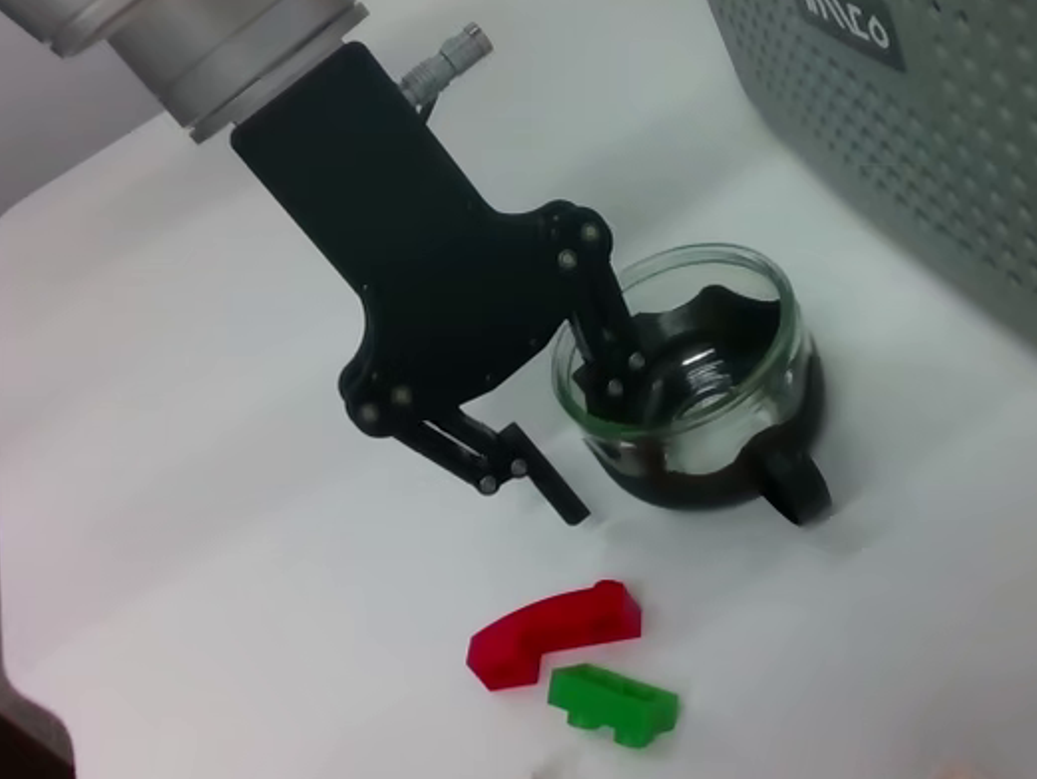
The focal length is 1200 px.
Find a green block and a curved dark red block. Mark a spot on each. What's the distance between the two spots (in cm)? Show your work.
Green block: pixel (598, 698), depth: about 31.7 cm
Curved dark red block: pixel (598, 614), depth: about 33.7 cm
Offset across the image: about 1.7 cm
Depth offset = 33.7 - 31.7 = 2.0 cm
Distance = sqrt(offset across the image^2 + depth offset^2) = sqrt(1.7^2 + 2.0^2) = 2.6 cm
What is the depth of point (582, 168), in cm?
52.0
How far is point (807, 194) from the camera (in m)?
0.448
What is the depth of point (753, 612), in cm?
33.3
